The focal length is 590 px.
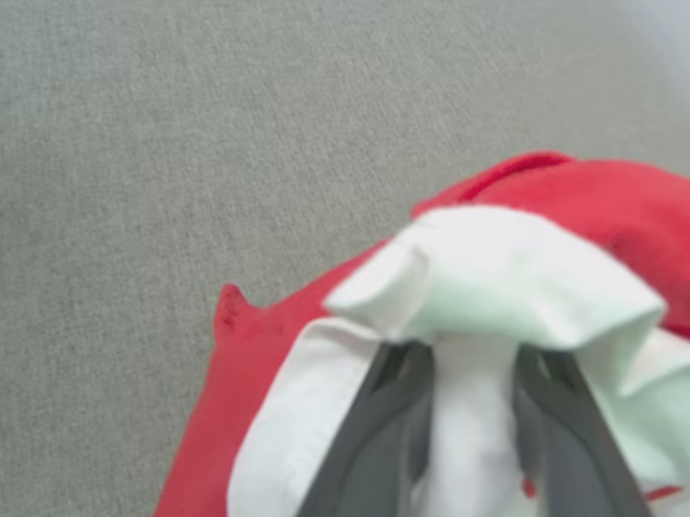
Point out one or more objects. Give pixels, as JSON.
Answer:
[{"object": "garment", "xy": [661, 232]}]

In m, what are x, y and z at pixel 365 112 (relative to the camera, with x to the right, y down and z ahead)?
(0.011, -0.077, 0.313)

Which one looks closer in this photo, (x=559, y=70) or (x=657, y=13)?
(x=559, y=70)

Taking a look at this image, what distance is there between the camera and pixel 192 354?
242mm

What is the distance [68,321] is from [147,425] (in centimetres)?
5.5

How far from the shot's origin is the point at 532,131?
0.323 metres

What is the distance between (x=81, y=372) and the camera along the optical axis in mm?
241

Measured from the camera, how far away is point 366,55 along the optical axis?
336mm

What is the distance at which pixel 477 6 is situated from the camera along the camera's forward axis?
0.380 meters

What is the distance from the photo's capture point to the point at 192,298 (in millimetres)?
254

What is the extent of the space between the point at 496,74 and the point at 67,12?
234 millimetres

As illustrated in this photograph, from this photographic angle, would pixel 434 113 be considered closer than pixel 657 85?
Yes

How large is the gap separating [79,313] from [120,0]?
185 millimetres

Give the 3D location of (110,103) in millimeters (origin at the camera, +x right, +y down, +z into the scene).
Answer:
(-109, -74, 306)

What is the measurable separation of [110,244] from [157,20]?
14.0 centimetres

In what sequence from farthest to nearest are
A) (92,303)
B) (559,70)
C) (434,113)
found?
(559,70) > (434,113) > (92,303)

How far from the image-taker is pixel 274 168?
11.39 inches

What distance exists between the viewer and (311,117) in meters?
0.307
